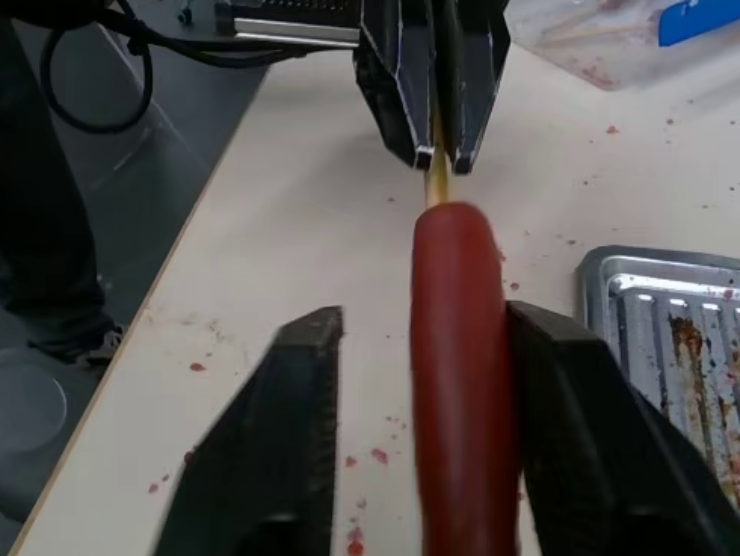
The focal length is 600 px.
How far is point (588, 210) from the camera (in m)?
0.281
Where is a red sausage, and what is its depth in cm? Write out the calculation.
Pixel: (465, 428)
Opposite edges: (414, 422), (513, 418)
Span in the image = sqrt((513 - 414)^2 + (422 - 418)^2) = 99 px
True span: about 1.4 cm
Distance = focal length * true span / span in the image = 600 * 1.4 / 99 = 8.5 cm
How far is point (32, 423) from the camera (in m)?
0.347
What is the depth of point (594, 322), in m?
0.224
